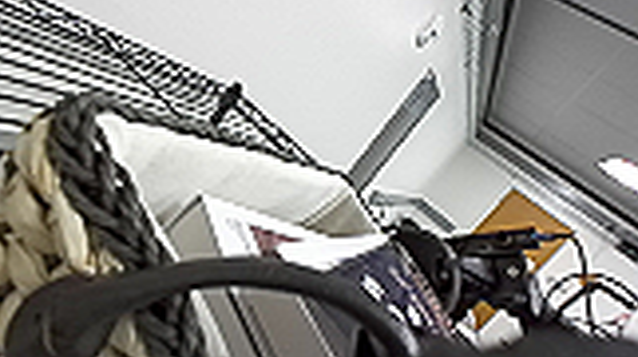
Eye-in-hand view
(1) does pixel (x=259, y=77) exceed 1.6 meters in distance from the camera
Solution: no
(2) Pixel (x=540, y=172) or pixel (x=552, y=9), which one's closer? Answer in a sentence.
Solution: Of pixel (x=552, y=9) and pixel (x=540, y=172), nearest the camera position is pixel (x=552, y=9).
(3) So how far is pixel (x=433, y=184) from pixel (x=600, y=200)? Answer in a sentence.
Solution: The real-world distance between pixel (x=433, y=184) and pixel (x=600, y=200) is approximately 1.57 meters.
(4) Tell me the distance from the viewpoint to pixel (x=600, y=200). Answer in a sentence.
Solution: The range from the camera to pixel (x=600, y=200) is 3.49 meters.
